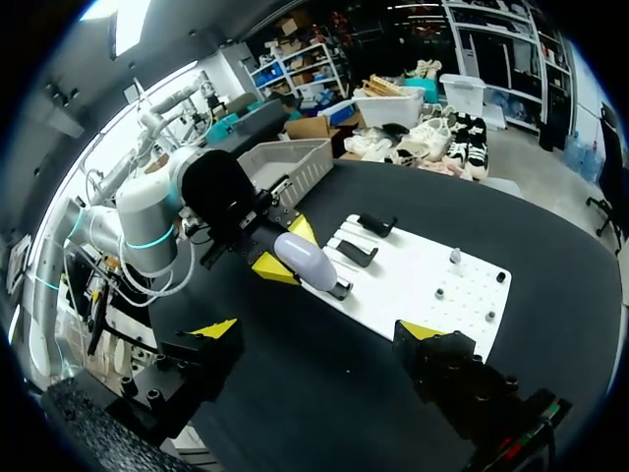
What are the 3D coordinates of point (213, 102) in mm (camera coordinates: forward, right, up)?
(1037, -725, 995)

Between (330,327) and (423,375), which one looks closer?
(423,375)

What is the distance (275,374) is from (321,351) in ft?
0.26

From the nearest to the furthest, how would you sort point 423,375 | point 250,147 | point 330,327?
point 423,375 < point 330,327 < point 250,147

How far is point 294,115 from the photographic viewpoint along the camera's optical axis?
2.73 meters

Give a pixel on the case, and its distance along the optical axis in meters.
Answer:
(306, 260), 0.142 meters

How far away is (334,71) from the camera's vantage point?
8.009 ft

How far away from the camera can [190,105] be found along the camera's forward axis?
1.33 meters

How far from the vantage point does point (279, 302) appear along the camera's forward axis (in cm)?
32.9

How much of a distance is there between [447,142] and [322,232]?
32.17 inches

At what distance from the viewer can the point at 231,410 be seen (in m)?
0.23

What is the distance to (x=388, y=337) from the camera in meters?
0.23

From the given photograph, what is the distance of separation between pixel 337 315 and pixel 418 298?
0.373ft

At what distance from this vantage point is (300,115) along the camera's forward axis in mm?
2757

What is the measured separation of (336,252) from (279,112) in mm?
1354

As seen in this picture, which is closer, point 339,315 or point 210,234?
point 210,234

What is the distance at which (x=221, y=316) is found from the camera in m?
0.35

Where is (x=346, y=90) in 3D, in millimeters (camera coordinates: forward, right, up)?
(2748, 461, 2627)
